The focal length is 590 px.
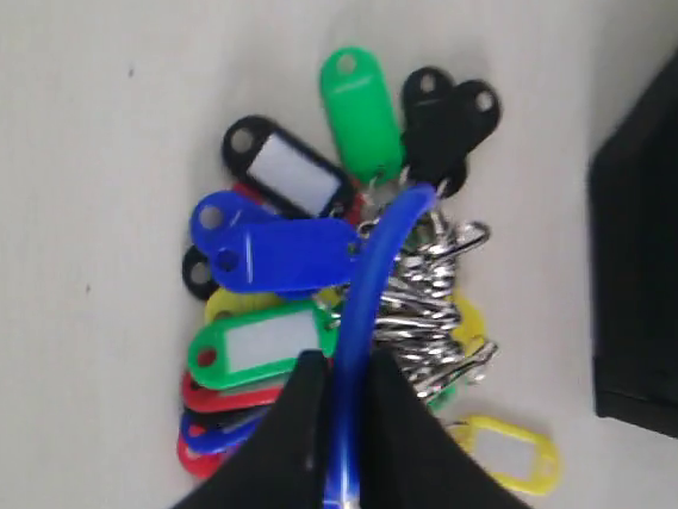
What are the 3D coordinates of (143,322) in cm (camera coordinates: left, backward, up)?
(6.1, -18.6, -2.1)

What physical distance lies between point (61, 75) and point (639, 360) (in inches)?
8.66

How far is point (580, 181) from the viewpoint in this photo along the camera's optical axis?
0.237 m

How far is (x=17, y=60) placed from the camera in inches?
6.93

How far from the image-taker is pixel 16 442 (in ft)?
0.579

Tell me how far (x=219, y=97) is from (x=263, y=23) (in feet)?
0.102

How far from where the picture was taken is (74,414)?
7.12 inches

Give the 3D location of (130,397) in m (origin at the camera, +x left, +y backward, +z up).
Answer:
(0.065, -0.185, -0.044)

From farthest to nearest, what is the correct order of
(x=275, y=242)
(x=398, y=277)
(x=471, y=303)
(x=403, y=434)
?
(x=471, y=303)
(x=398, y=277)
(x=275, y=242)
(x=403, y=434)

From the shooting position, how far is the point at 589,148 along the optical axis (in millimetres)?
239

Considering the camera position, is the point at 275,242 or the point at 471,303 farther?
the point at 471,303

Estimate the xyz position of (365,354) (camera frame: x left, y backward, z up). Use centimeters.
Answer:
(-0.5, -10.8, -1.8)

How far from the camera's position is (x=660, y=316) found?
211mm

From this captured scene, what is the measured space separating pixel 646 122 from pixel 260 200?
0.151m

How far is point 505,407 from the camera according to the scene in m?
0.224

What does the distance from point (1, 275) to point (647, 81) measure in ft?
0.836

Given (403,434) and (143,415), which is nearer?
(403,434)

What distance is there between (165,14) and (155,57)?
15 mm

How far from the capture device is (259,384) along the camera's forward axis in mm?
182

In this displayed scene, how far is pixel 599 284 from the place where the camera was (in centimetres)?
23.2

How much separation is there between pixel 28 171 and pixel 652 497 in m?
0.264

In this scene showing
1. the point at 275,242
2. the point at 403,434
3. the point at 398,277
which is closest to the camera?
the point at 403,434
